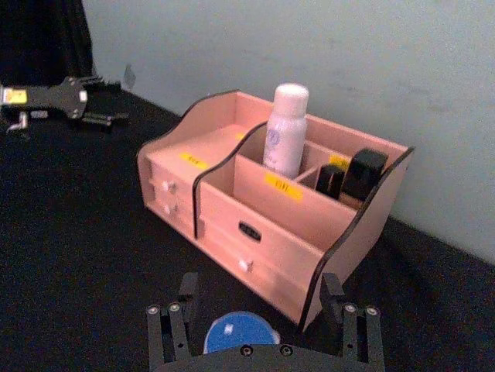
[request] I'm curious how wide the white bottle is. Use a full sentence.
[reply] The span of the white bottle from edge to edge is 4.0cm.
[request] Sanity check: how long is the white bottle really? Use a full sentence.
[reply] The longest measurement of the white bottle is around 9.7cm.
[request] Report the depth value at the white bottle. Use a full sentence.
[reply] The camera sees the white bottle at a depth of 32.2cm.
